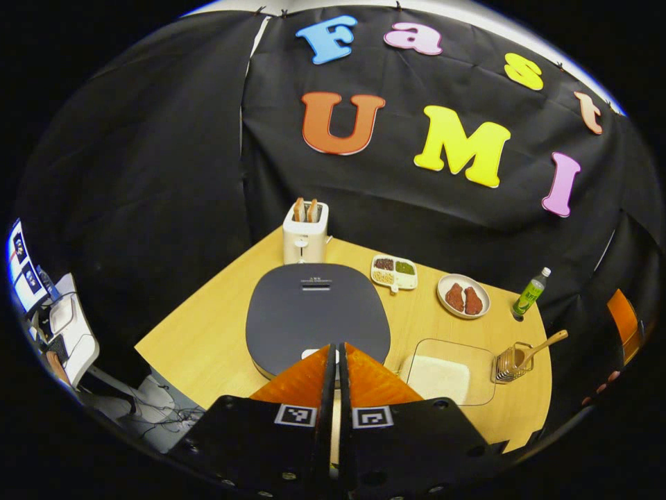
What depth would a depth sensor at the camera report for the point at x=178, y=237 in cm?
Its depth is about 76.2 cm.
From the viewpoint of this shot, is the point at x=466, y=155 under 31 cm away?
nope
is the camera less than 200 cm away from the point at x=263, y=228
yep
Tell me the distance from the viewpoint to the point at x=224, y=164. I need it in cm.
Around 79.2 cm.
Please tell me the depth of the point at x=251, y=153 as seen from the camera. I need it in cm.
Close to 83.7 cm.
